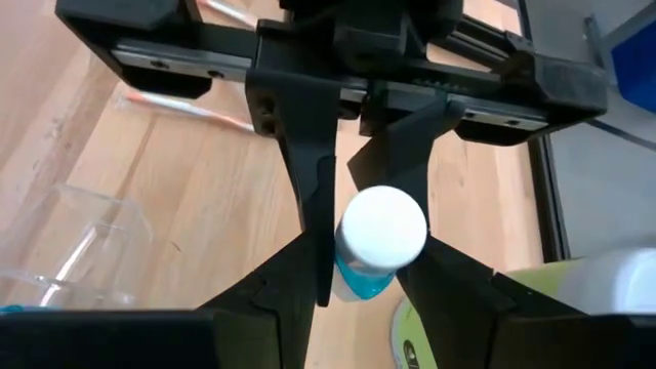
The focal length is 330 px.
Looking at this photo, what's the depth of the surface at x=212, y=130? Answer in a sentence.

The camera sees the surface at x=212, y=130 at a depth of 34.2 centimeters.

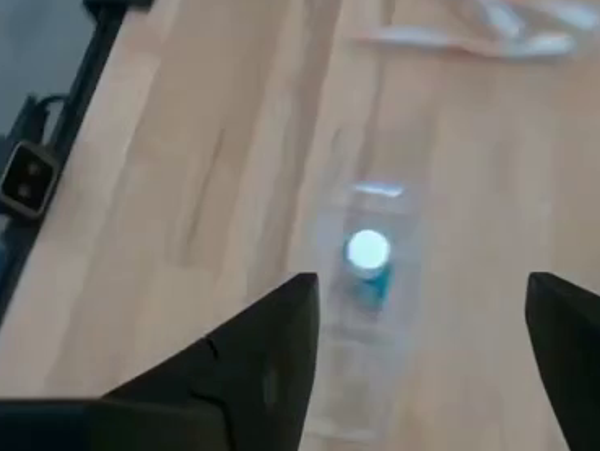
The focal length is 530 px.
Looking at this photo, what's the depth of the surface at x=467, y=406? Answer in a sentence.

The camera sees the surface at x=467, y=406 at a depth of 33.5 centimeters.

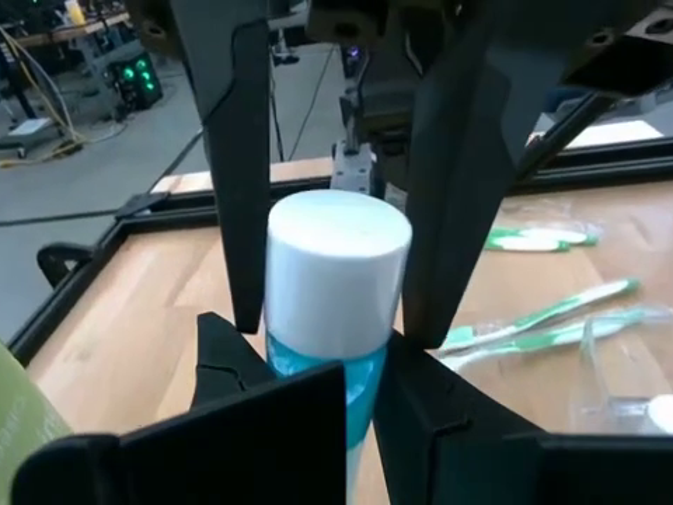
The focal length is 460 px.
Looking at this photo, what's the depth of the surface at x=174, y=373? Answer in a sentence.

The camera sees the surface at x=174, y=373 at a depth of 38.5 centimeters.

